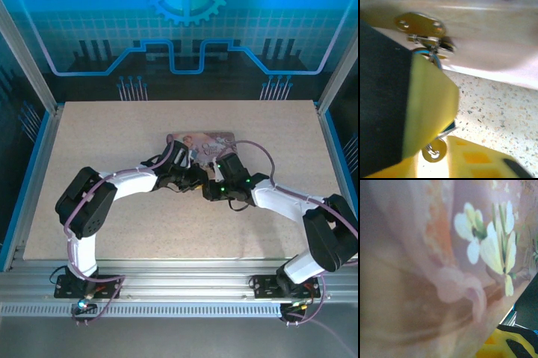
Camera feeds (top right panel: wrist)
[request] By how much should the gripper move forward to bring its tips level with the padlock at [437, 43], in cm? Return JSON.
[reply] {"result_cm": 1.0}
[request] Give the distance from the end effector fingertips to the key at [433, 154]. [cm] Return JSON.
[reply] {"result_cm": 1.0}
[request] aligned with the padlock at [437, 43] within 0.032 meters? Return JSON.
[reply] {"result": false}
